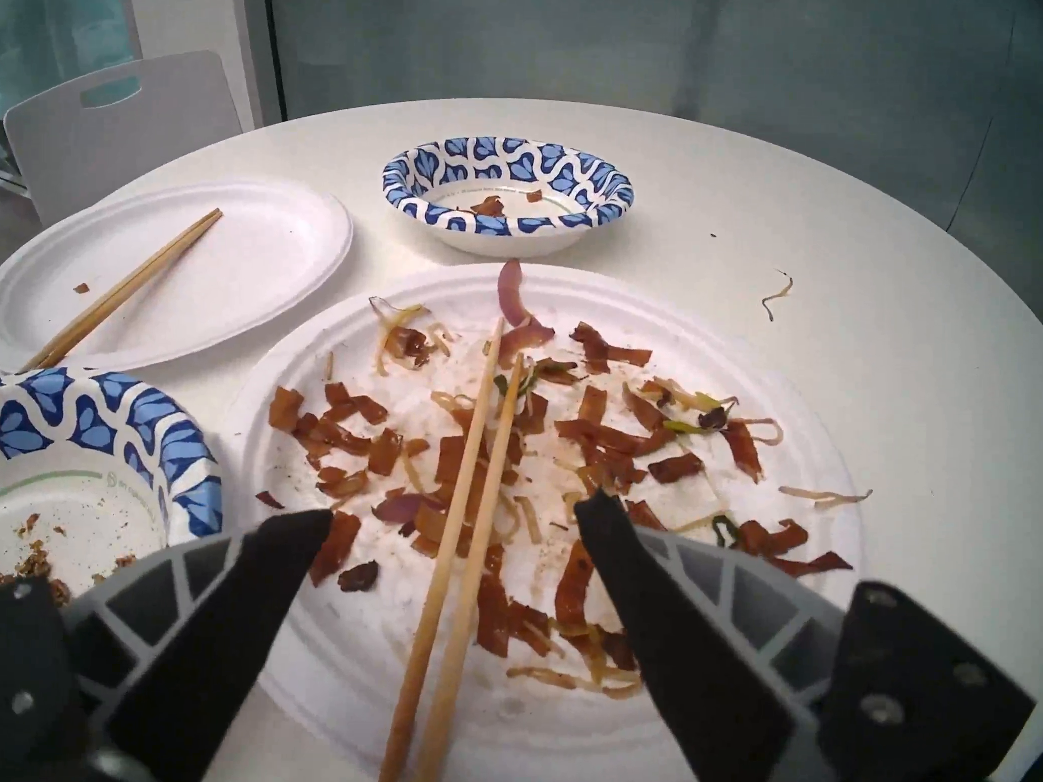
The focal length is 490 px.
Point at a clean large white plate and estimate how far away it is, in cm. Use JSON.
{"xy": [281, 236], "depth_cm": 36.4}
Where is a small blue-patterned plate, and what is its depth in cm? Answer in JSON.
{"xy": [555, 191], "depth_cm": 40.7}
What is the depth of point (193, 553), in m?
0.087
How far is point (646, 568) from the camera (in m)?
0.089
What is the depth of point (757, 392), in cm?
22.0
